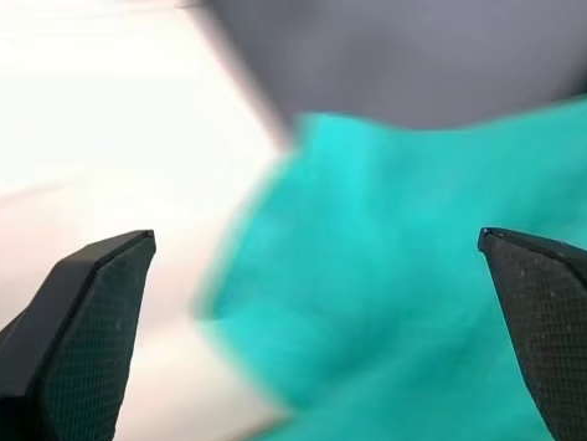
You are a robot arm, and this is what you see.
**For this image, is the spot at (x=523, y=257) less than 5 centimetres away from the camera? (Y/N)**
N.

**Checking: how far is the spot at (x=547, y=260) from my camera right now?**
8.2 centimetres.

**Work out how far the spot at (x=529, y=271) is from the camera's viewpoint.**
8.8 centimetres.

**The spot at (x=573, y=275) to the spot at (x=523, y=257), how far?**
1.4 centimetres.

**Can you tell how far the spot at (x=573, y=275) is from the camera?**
7.6 centimetres.

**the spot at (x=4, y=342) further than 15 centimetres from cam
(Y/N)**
N.

